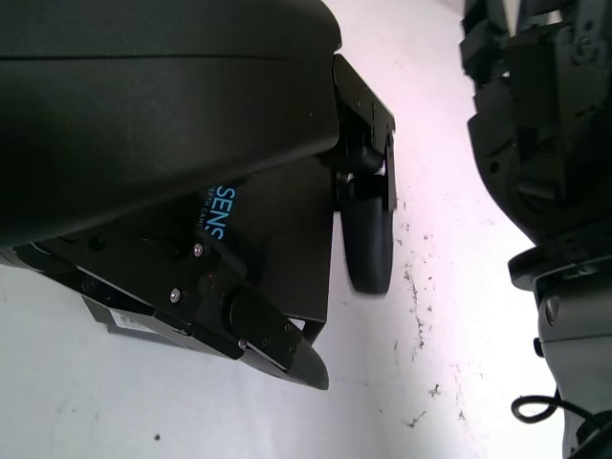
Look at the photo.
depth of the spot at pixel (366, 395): 21.6 centimeters
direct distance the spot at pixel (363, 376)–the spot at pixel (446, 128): 23.9 centimeters
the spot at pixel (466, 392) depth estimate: 24.8 centimeters
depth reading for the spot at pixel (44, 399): 15.1 centimeters
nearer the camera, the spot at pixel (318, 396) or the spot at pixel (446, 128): The spot at pixel (318, 396)
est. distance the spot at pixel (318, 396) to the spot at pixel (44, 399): 12.6 centimeters
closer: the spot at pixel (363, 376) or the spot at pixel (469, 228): The spot at pixel (363, 376)
